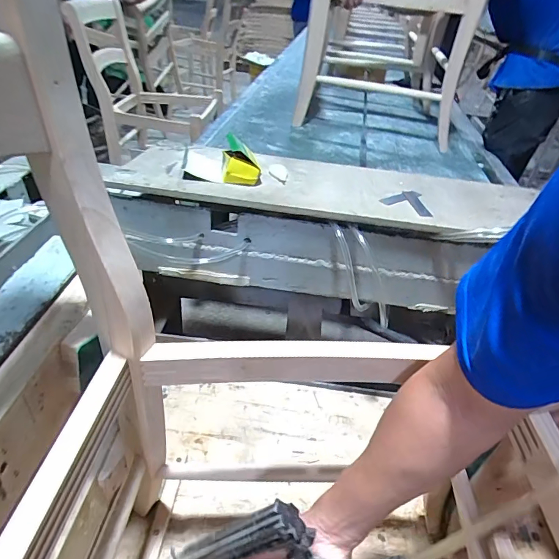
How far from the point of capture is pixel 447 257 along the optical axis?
27.45 inches

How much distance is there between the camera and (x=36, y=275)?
1.464 ft

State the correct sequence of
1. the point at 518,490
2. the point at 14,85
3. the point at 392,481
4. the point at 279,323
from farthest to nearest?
the point at 279,323 → the point at 518,490 → the point at 392,481 → the point at 14,85

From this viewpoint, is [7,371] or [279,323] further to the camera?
[279,323]

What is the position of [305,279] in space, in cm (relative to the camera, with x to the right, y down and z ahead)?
(4.8, 0.1, 76.0)

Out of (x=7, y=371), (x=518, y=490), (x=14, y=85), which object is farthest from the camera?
(x=518, y=490)

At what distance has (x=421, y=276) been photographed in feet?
2.393

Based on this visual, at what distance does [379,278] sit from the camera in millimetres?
745

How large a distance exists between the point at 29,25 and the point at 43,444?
13.62 inches

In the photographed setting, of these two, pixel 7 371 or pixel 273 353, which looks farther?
pixel 273 353

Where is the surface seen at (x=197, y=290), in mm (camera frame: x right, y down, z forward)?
(-214, 30, 1071)

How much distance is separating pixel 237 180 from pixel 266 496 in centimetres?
55.5

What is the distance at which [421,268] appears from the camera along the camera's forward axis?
0.720 m

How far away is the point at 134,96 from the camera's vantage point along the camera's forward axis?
1829mm

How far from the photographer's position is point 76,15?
138.2 centimetres

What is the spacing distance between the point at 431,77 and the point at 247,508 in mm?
1534

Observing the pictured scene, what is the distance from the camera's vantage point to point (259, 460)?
2.494ft

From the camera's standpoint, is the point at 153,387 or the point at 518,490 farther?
the point at 518,490

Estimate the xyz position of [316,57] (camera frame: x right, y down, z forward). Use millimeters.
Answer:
(122, -734, 1347)

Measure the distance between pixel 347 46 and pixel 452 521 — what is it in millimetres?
2101

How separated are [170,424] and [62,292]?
450 millimetres

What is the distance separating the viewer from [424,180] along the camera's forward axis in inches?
33.39

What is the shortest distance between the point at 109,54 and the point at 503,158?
1.645m
